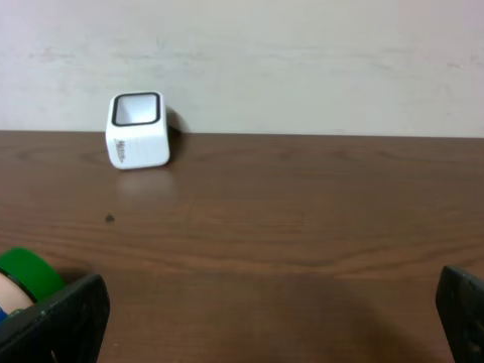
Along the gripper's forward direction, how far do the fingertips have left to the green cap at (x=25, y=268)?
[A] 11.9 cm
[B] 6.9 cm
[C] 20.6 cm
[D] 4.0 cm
[A] 11.9 cm
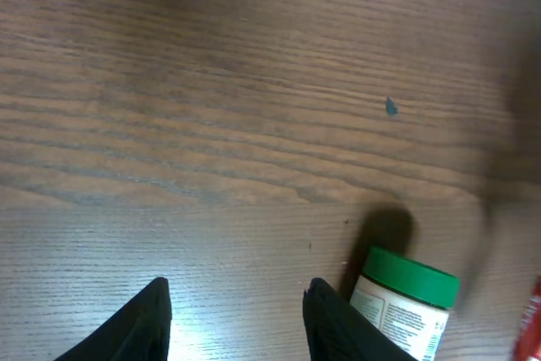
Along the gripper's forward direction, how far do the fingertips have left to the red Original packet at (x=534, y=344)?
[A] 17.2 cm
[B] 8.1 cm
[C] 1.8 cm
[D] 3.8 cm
[A] 17.2 cm
